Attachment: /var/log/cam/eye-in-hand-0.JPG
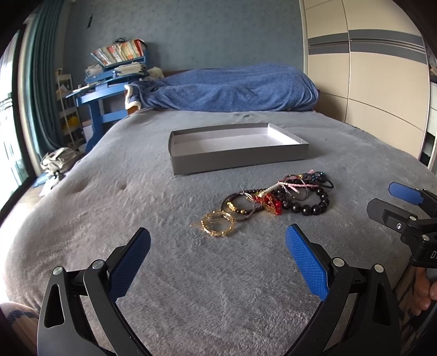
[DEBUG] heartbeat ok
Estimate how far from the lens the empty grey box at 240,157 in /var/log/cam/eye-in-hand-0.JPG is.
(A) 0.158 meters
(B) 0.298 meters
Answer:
(B)
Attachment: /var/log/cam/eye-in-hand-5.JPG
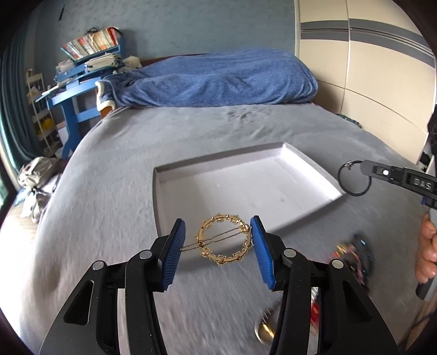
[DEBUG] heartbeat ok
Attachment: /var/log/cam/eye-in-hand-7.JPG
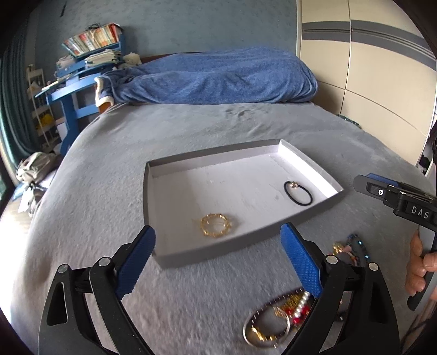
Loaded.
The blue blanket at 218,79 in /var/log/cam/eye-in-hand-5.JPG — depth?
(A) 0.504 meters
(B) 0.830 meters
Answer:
(B)
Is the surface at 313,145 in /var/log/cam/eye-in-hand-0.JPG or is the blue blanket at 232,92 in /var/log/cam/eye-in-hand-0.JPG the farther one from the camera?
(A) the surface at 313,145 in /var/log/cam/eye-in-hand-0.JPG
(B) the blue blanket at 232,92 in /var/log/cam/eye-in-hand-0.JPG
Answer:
(B)
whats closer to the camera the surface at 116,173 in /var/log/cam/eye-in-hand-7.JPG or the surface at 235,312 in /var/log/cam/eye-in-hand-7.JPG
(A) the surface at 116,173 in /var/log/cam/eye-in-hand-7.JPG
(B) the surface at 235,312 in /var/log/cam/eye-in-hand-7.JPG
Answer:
(B)
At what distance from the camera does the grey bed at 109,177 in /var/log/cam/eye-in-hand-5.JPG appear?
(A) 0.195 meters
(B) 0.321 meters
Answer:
(B)
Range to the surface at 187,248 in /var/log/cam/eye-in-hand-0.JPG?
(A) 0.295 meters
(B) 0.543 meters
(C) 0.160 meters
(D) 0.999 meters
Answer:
(C)
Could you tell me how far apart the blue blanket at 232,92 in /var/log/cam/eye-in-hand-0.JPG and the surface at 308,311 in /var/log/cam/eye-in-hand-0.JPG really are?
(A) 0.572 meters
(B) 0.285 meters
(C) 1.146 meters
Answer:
(C)
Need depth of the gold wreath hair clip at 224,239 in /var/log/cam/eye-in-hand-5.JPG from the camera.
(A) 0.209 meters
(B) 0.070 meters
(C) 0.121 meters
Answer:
(A)
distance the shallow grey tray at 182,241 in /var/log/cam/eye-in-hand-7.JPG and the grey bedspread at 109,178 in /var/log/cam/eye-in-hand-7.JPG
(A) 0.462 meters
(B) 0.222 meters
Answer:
(B)
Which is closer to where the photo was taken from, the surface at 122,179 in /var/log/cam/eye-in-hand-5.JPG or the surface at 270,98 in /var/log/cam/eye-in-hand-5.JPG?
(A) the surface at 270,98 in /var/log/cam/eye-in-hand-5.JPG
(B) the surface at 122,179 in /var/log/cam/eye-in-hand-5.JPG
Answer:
(B)
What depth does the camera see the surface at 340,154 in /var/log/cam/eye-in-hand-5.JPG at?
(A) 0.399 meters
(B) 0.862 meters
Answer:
(A)
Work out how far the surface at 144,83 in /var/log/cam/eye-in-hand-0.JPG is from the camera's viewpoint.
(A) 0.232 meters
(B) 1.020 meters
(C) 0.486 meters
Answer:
(B)
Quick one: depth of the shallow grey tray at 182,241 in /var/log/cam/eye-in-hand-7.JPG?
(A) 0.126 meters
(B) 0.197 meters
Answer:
(B)
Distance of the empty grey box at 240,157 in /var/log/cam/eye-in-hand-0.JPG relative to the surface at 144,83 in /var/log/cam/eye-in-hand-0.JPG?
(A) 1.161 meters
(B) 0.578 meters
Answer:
(A)
